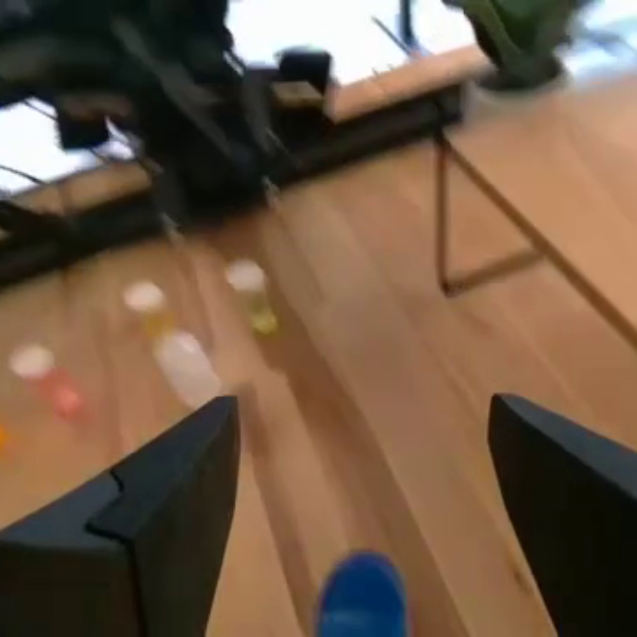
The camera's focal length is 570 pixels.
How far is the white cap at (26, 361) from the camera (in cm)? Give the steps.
Actual size: about 3.4 cm
Opposite edges: (9, 361), (53, 361)
Size in pixels = 53 - 9 = 44 px
Distance from the camera = focal length * actual size / size in pixels = 570 * 3.4 / 44 = 44.0 cm
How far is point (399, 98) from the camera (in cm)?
66.5
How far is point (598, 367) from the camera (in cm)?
41.7
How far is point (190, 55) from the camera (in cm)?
37.7
